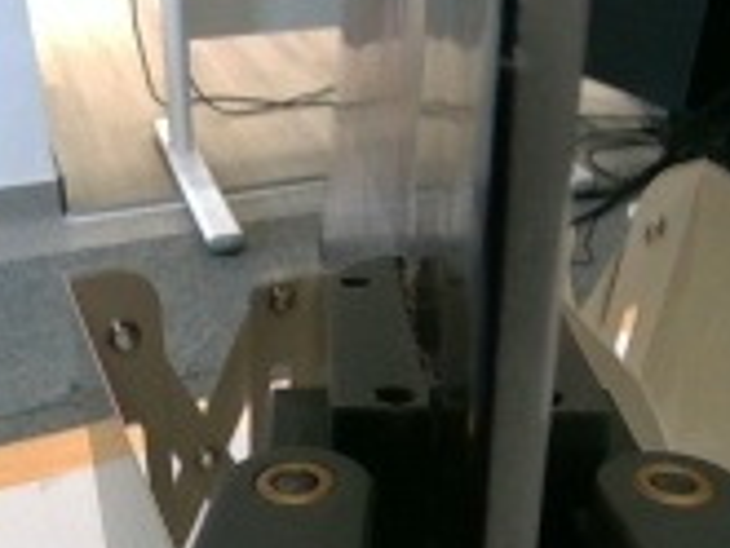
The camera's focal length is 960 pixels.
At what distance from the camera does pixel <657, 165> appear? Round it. Estimated at 2.2 m.
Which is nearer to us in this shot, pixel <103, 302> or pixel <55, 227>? Closer: pixel <103, 302>
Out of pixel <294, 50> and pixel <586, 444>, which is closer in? Closer: pixel <586, 444>
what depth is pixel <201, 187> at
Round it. Close to 1.9 m.
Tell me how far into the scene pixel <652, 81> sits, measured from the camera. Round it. The depth is 2.1 m.
